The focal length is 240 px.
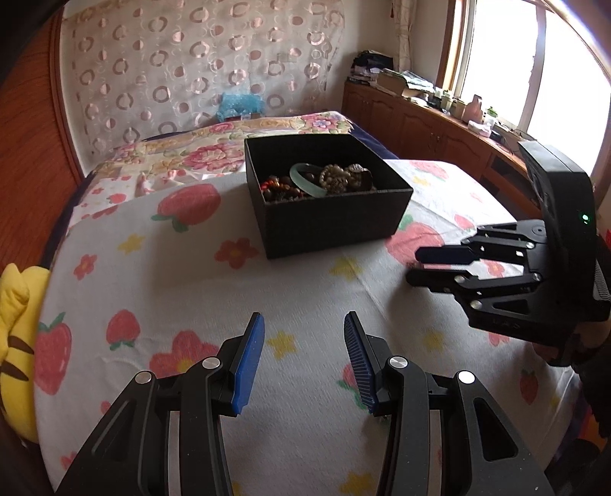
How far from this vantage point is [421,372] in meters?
0.067

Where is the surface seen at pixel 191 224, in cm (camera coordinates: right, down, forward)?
(-11.3, -3.5, 21.3)

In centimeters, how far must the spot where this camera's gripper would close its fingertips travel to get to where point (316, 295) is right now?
4.5

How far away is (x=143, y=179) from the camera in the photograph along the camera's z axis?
2.395 feet

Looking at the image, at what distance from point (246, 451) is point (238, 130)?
129.6 cm

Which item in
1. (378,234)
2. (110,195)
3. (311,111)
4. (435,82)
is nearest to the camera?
(378,234)

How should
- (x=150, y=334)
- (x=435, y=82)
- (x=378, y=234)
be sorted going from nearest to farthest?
(x=150, y=334), (x=378, y=234), (x=435, y=82)

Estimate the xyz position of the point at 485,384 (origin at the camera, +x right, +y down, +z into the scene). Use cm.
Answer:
(14.5, 10.0, 12.6)

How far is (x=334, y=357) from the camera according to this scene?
0.143 meters

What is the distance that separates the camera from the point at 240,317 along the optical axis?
0.515 feet

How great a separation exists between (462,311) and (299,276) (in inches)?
5.79

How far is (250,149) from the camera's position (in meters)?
0.226

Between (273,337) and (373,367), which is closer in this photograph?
(373,367)

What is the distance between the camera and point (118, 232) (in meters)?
0.200

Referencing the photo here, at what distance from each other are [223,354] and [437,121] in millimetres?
1615

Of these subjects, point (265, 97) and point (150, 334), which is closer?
point (150, 334)

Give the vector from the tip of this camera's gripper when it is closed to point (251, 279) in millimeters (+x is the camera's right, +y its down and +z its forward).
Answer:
(-41, -19, 48)

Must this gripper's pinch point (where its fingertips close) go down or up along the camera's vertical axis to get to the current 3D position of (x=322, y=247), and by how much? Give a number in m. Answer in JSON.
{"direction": "up", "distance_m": 0.045}

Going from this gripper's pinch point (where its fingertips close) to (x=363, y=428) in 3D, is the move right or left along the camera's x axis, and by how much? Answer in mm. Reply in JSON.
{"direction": "right", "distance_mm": 36}

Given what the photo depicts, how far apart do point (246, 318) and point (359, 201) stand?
0.118m

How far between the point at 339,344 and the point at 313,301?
37 mm

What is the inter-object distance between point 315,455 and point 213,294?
0.132 meters

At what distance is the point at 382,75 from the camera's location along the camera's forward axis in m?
1.340

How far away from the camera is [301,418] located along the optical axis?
0.381ft

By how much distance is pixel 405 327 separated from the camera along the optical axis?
0.160m

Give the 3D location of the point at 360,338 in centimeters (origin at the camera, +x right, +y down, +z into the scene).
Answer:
(2.3, 3.3, 9.3)
